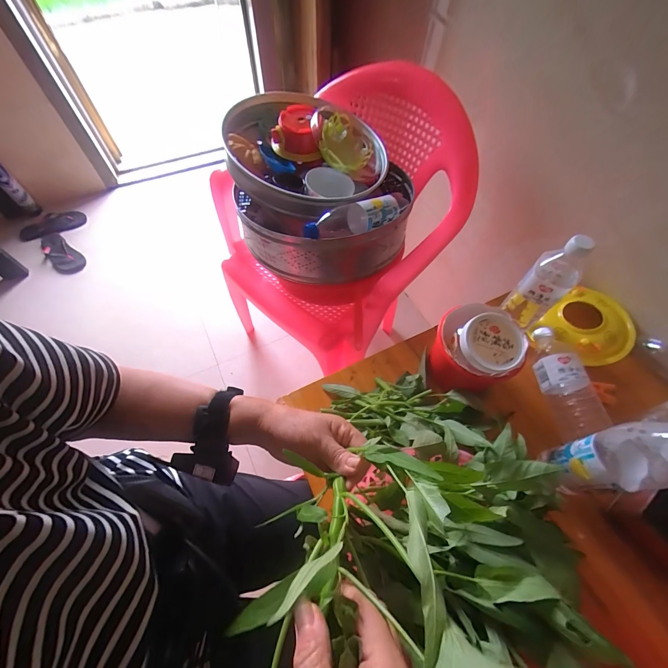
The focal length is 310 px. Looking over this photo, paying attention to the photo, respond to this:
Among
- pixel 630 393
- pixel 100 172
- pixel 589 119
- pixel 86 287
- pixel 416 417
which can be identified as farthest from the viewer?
pixel 100 172

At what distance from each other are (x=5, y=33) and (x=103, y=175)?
498mm

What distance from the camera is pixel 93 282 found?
132.2 cm

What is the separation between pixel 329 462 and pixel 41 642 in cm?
22.5

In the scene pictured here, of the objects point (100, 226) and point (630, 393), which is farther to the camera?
point (100, 226)

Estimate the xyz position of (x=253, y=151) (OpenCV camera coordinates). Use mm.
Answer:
(-165, -375, 640)

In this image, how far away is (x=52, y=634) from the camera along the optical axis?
200 millimetres

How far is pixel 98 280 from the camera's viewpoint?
1332 millimetres

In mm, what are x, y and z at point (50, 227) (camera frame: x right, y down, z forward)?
(-1226, -462, 1346)

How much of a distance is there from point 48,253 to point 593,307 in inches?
71.24

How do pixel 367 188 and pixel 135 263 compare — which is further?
pixel 135 263

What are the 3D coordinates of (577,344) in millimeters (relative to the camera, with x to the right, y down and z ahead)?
(430, 19, 549)

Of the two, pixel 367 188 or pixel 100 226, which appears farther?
pixel 100 226

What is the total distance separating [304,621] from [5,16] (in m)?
1.870

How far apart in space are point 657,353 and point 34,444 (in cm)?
85.4

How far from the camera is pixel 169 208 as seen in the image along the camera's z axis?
144.4cm

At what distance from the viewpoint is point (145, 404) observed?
359 mm

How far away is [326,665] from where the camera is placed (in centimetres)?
18.2

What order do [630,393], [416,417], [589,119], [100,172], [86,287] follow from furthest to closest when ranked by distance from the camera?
[100,172] → [86,287] → [589,119] → [630,393] → [416,417]

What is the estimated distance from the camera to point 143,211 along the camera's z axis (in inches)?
56.28

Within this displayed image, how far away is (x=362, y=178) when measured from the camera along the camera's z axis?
2.281 ft

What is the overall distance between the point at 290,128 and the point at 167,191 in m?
1.120

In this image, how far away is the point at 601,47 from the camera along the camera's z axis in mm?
578
